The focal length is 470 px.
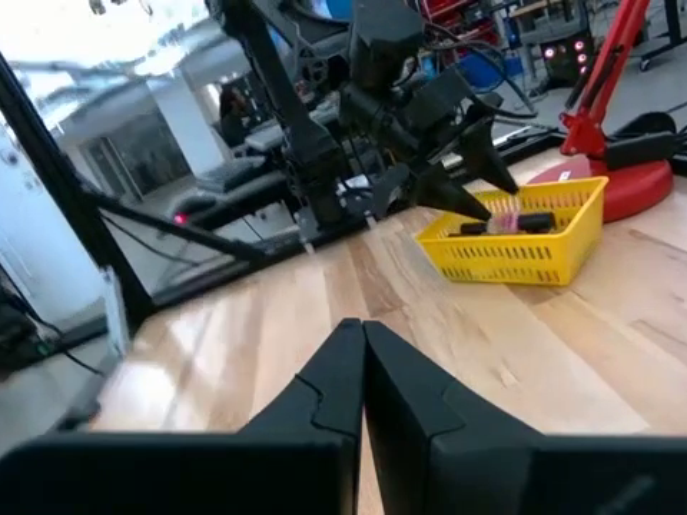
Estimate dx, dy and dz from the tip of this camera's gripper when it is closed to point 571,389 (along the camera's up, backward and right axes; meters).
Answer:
(-0.068, -0.202, 0.145)

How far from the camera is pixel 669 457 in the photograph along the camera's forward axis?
0.036 meters

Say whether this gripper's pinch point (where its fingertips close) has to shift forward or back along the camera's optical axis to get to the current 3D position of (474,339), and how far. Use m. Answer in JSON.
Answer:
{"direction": "forward", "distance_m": 0.287}

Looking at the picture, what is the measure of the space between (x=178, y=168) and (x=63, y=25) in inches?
59.03

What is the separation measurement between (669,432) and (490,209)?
30.9cm

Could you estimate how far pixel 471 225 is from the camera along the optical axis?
510mm

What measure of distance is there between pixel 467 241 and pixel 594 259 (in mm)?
114

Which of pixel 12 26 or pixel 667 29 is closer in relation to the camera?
pixel 12 26

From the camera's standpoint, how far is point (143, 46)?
13.390ft

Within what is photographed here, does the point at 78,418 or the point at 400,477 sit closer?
the point at 400,477

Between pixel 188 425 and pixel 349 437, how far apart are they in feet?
1.428

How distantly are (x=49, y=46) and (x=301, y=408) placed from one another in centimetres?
484.0

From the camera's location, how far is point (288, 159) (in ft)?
2.352

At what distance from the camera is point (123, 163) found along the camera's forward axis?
13.740 ft

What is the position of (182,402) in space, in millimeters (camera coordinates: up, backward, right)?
(-154, -482, -171)

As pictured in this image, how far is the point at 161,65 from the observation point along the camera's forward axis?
416.8 cm

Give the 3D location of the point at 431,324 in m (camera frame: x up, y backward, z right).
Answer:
(-0.062, -0.439, 0.082)

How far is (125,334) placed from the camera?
0.701m

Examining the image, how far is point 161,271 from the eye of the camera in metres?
0.825

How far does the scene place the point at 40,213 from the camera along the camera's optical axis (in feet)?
11.383

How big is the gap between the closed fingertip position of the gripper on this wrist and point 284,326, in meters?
0.455

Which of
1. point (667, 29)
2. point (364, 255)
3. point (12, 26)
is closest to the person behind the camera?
point (364, 255)

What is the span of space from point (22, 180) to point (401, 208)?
368.8 cm

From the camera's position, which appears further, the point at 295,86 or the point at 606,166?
the point at 295,86

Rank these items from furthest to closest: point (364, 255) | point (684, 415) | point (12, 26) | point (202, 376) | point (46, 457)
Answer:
point (12, 26)
point (364, 255)
point (202, 376)
point (684, 415)
point (46, 457)

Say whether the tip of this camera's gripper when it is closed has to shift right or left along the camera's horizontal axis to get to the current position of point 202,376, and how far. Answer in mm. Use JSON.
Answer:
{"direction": "left", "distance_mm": 164}

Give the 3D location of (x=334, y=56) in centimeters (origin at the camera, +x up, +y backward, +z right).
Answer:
(22.1, -50.9, -1.1)
